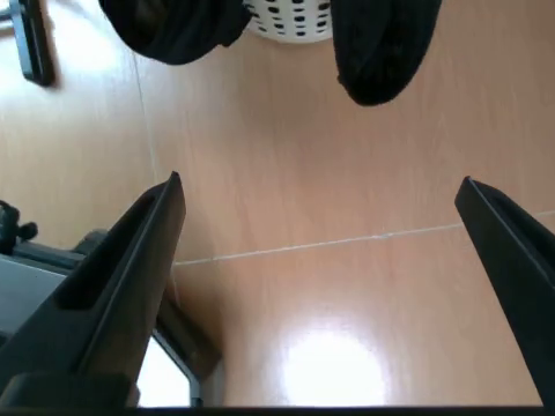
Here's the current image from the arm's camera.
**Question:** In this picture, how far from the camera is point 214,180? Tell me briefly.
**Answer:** About 0.645m from the camera.

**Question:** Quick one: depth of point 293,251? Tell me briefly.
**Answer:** Its depth is about 0.662m.

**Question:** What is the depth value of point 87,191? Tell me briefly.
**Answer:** About 0.658m.

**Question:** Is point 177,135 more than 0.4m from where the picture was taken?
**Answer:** yes

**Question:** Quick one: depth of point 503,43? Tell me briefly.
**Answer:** About 0.588m from the camera.

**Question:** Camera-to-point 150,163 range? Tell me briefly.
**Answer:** About 0.644m from the camera.

